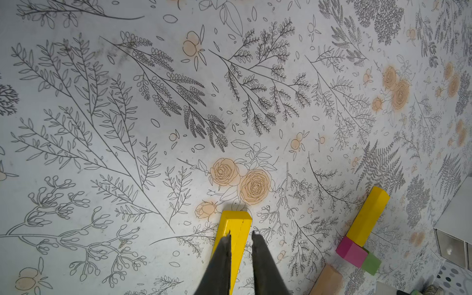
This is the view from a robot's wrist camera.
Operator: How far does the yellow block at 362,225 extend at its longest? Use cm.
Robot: About 8.9 cm.
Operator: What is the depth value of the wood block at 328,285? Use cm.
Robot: About 26.5 cm.
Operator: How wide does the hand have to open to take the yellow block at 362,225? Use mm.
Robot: About 31 mm.
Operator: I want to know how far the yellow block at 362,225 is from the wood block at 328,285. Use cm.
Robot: About 10.5 cm.
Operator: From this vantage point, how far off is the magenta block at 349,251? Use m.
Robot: About 0.262 m.
